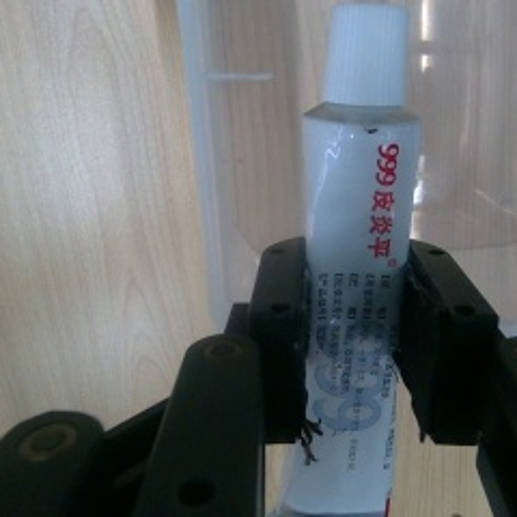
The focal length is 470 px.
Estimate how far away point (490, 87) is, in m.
0.235
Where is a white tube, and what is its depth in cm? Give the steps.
Pixel: (360, 216)
Edge pixels: (307, 258), (404, 264)
Apparent span = sqrt((404 - 307)^2 + (264 - 258)^2) = 97 px
Real span ≈ 1.9 cm
Distance from the camera = focal length * real span / apparent span = 470 * 1.9 / 97 = 9.2 cm
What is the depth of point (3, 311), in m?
0.241
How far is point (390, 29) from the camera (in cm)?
8.2
